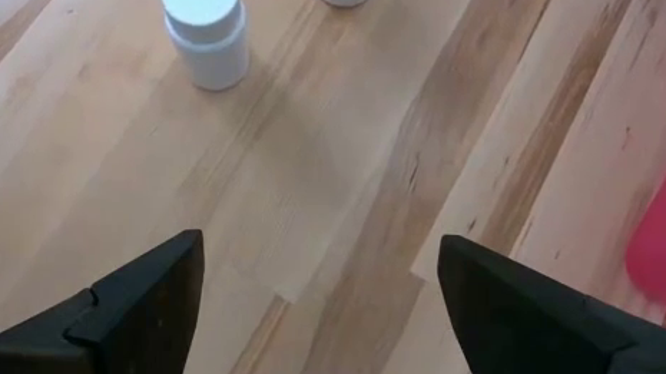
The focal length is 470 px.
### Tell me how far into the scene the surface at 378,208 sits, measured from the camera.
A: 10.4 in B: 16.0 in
A

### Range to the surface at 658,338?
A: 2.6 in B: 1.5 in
A

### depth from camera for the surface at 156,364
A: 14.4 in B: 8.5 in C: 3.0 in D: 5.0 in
C

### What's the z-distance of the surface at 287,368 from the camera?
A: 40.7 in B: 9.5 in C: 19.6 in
B

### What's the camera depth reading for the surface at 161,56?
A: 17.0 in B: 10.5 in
B

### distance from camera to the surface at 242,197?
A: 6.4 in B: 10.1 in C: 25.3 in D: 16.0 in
B

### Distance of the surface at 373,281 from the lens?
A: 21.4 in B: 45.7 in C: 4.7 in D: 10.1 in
D

